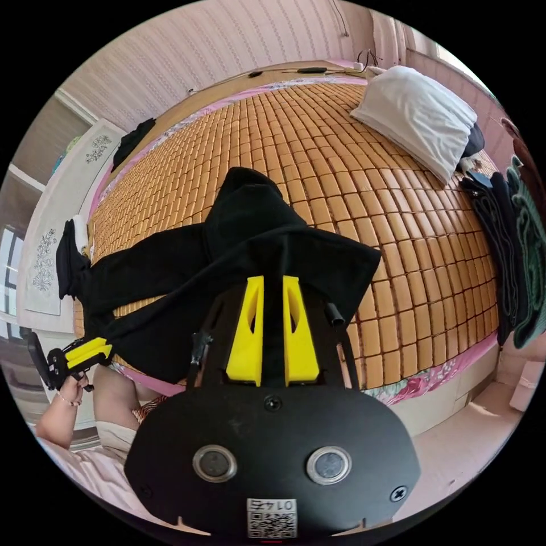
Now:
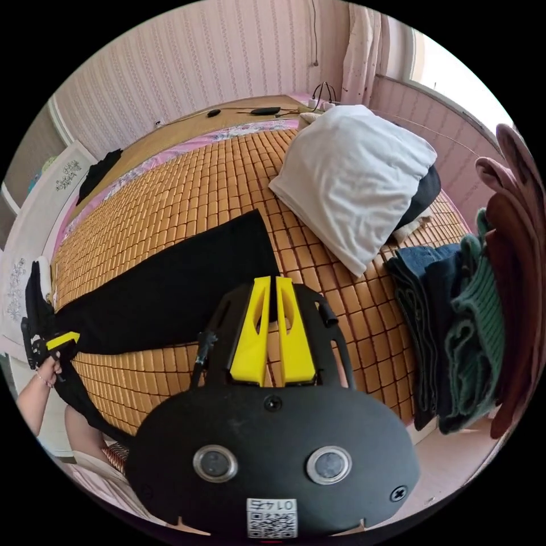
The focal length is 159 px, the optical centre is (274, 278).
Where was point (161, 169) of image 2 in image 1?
[218, 112]
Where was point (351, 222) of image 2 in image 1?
[434, 140]
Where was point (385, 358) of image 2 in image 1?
[477, 255]
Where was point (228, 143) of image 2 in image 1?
[289, 90]
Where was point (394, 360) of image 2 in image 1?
[483, 260]
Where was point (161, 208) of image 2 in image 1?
[235, 132]
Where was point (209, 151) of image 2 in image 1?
[270, 94]
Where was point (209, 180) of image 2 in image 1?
[283, 111]
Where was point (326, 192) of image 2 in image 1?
[411, 117]
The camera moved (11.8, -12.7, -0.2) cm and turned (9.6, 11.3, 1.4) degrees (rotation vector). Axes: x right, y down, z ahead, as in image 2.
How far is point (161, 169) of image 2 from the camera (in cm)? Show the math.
Same point in image 1: (218, 112)
Lens distortion: too large to triangulate
Depth: about 40.9 cm
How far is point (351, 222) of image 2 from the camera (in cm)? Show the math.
Same point in image 1: (434, 140)
Lens distortion: too large to triangulate
Depth: about 19.5 cm
